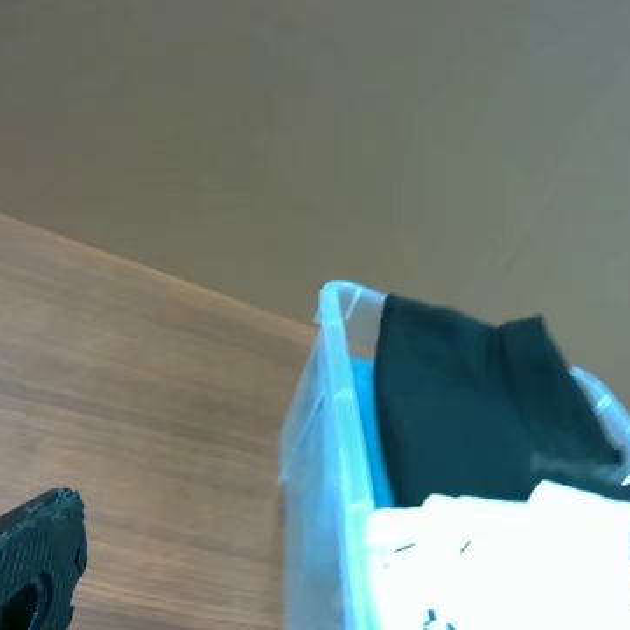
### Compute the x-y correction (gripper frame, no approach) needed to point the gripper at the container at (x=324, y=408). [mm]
left: 22 millimeters, down: 115 millimeters

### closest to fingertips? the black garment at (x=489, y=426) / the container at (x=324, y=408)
the container

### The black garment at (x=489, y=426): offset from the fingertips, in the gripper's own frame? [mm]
right: 82 millimeters, down: 157 millimeters, forward: 234 millimeters

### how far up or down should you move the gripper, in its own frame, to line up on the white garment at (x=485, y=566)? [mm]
down: 146 millimeters

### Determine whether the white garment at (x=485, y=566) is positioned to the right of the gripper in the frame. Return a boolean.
true

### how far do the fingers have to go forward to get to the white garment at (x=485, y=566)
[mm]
113 millimeters

